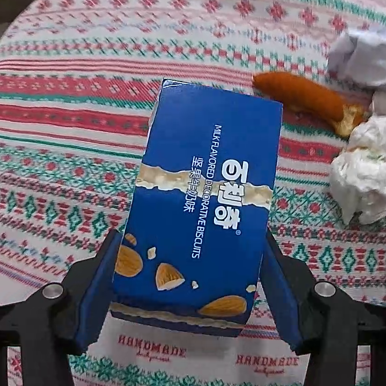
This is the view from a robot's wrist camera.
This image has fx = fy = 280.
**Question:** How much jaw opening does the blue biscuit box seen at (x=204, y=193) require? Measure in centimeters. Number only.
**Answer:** 5.3

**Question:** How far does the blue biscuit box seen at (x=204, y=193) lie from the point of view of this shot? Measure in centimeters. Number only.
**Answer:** 10.7

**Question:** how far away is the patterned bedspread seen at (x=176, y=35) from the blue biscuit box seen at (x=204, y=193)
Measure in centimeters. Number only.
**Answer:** 15.4

